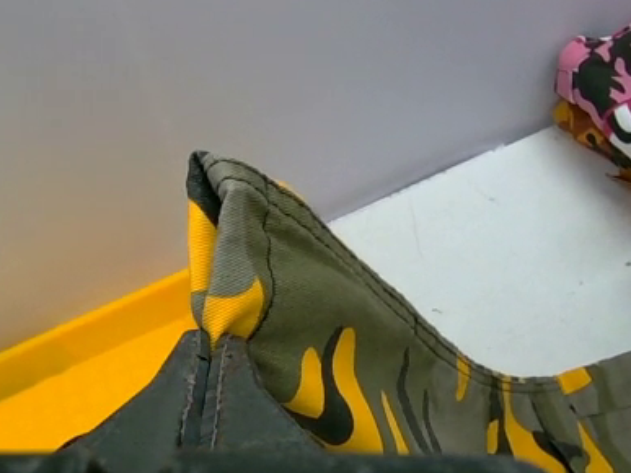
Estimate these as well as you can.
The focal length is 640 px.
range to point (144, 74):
0.550 m
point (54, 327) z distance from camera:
0.675 m
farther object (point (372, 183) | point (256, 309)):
point (372, 183)
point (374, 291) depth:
0.221 m
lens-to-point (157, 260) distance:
0.697 m
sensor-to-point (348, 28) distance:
0.627 m
